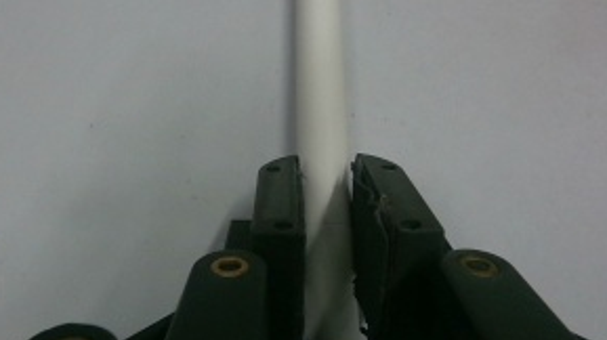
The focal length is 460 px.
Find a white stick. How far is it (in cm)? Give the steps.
Location: (322, 112)
Opposite edges: (296, 142), (347, 139)
Apparent size = sqrt((347 - 296)^2 + (142 - 139)^2) = 51 px
Actual size ≈ 1.1 cm
Distance from the camera = focal length * actual size / apparent size = 460 * 1.1 / 51 = 9.9 cm
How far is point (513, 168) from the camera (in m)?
0.114
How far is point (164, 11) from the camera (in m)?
0.139
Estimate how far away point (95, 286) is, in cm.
10.8
